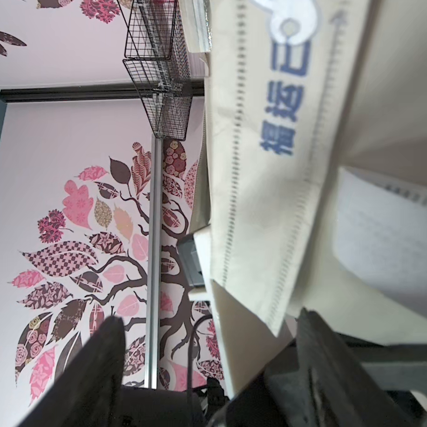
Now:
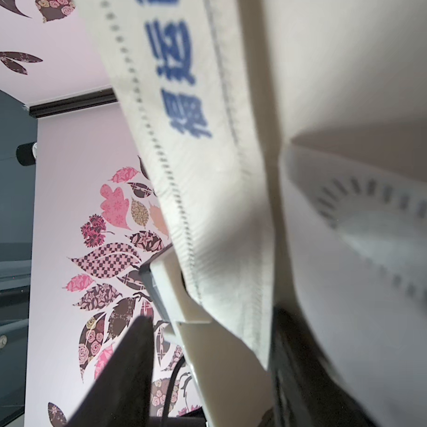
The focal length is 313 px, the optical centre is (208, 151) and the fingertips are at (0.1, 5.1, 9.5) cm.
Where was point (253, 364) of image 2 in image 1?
[266, 333]
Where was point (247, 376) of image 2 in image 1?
[261, 344]
